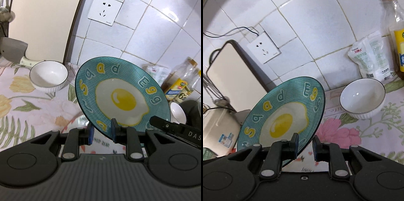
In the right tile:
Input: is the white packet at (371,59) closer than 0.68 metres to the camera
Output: yes
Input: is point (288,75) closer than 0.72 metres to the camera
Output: yes
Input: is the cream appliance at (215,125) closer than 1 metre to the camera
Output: yes
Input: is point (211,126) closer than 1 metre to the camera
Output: yes
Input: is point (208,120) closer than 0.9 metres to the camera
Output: yes
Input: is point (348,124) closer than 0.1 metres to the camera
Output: no
